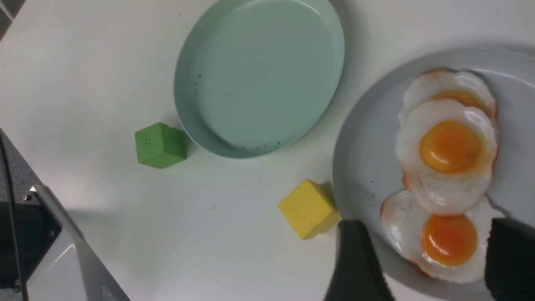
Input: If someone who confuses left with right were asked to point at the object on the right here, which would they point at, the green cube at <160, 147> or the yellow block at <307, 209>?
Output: the green cube
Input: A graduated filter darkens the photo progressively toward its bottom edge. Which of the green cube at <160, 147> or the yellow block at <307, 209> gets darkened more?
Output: the yellow block
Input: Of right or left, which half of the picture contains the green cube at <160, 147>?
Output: left
